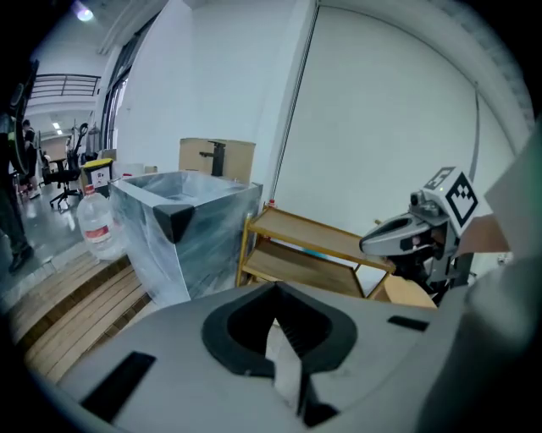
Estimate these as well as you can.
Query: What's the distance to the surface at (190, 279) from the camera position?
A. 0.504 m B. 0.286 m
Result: B.
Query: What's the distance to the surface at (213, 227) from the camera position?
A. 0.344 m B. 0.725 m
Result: A.
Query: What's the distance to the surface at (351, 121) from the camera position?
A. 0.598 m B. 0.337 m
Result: A.
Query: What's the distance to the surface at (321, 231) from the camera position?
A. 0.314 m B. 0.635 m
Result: B.
